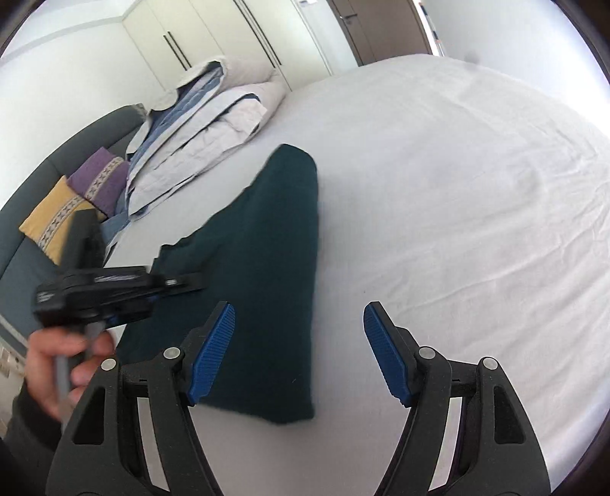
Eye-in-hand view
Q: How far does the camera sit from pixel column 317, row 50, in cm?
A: 149.5 cm
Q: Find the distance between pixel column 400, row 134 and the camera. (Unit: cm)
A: 28.6 cm
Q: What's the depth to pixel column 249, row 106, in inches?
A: 19.0 in
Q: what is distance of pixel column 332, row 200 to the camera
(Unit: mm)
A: 248 mm
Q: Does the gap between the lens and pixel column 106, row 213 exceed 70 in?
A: Nope
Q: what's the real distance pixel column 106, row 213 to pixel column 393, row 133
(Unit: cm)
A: 124.7 cm
